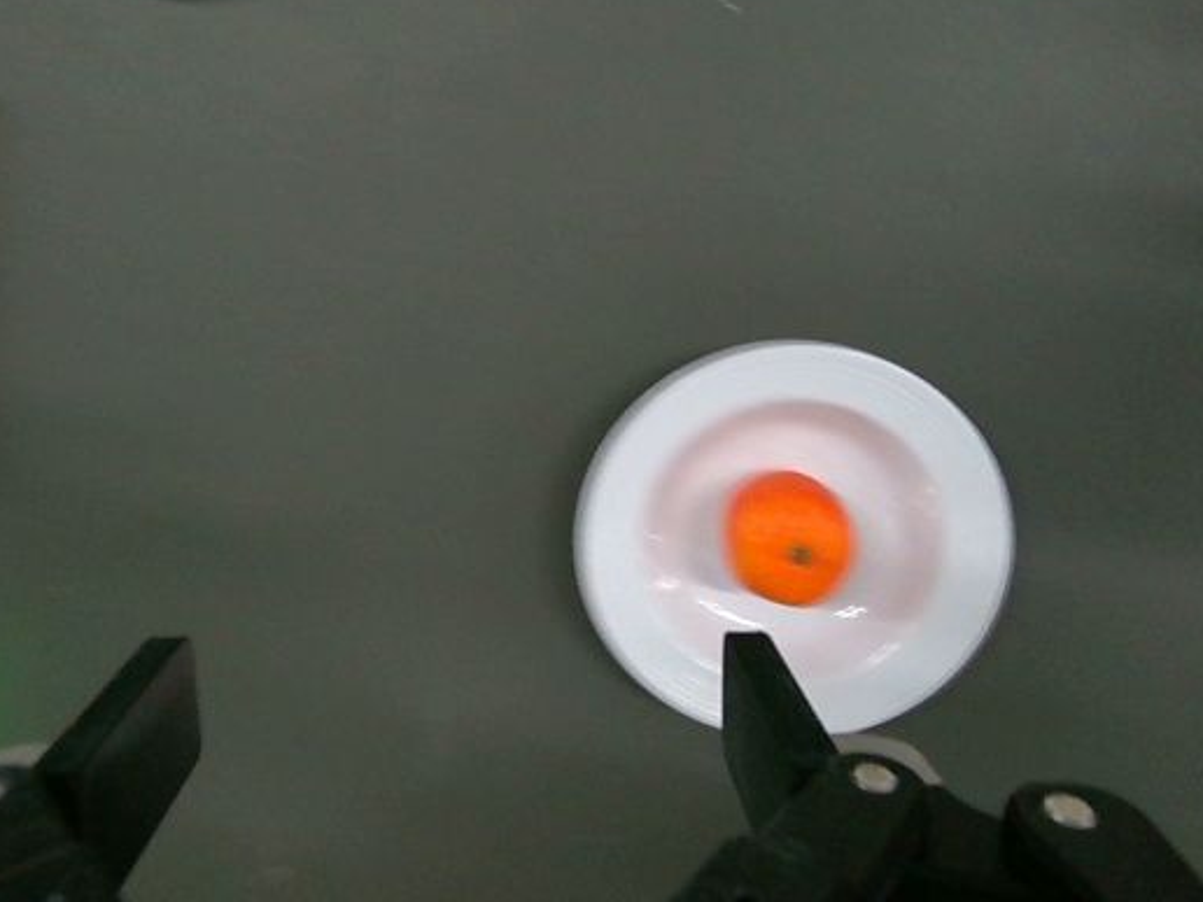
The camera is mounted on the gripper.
Would the orange at column 789, row 539 make it through a 3 centimeters-wide passage?
Answer:
No.
Depth of the plate at column 835, row 413 from the viewer?
Answer:
Looks like 47.8 centimeters.
